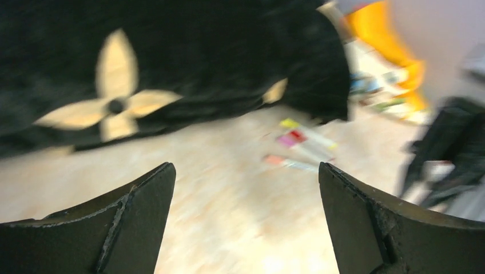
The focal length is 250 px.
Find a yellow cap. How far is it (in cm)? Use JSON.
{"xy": [288, 124], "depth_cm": 48.5}
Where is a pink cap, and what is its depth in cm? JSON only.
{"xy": [285, 140], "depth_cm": 46.7}
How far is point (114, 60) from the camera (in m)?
0.250
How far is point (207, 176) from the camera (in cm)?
38.8
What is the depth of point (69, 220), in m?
0.064
